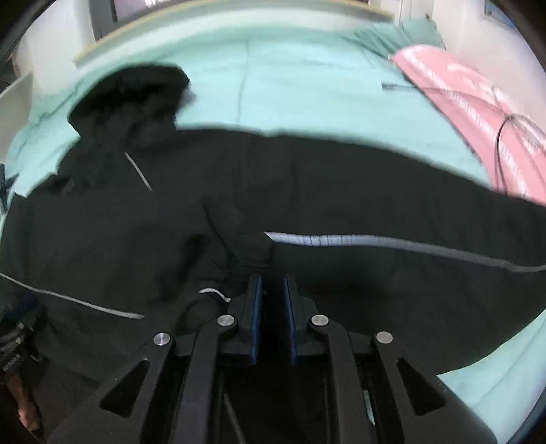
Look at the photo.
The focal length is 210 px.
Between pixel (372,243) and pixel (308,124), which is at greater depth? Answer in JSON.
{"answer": "pixel (308,124)"}

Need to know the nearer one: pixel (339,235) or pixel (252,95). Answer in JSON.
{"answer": "pixel (339,235)"}

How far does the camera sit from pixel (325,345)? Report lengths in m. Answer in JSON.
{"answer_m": 0.070}

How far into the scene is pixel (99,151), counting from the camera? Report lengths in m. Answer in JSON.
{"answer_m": 0.249}

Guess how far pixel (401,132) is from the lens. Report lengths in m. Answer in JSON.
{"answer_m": 0.277}

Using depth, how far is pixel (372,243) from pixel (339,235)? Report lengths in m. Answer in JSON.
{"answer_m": 0.028}

